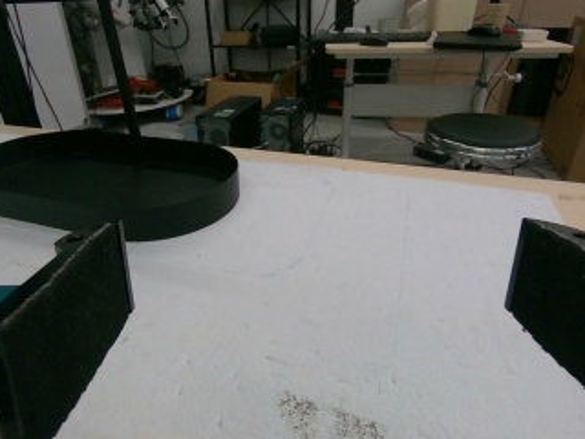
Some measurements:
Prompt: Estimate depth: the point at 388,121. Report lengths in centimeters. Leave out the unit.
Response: 272.4

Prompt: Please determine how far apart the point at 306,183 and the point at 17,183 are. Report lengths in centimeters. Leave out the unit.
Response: 30.5

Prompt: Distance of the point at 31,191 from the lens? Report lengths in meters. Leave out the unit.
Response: 0.393

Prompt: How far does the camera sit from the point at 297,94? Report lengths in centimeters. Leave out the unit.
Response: 290.4

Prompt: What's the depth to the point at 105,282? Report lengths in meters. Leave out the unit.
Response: 0.082

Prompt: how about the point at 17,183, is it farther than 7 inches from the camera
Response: Yes

